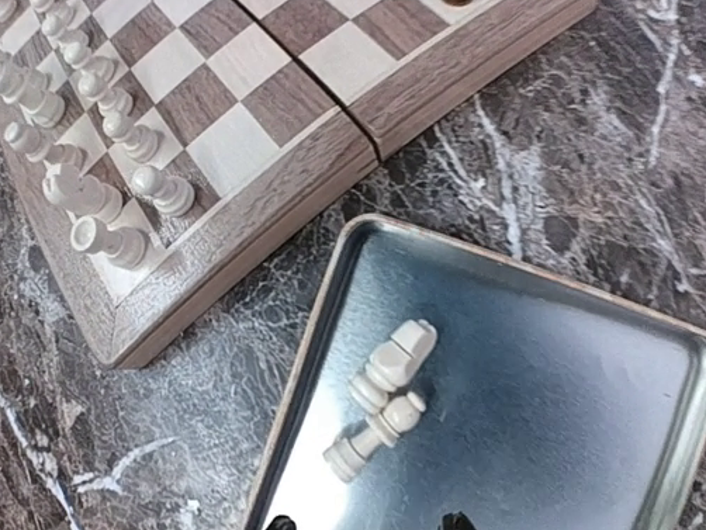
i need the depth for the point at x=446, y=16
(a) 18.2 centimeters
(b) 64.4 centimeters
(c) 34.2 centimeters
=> (a) 18.2 centimeters
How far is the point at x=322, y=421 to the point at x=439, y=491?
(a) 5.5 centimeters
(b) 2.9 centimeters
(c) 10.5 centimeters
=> (a) 5.5 centimeters
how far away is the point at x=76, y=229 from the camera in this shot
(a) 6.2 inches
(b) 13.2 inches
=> (a) 6.2 inches
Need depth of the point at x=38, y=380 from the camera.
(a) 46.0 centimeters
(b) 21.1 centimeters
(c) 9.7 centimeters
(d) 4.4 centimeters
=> (b) 21.1 centimeters
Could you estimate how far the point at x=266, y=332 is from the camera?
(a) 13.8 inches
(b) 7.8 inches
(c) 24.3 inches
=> (b) 7.8 inches
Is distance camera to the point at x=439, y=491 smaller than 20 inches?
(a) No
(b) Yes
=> (b) Yes
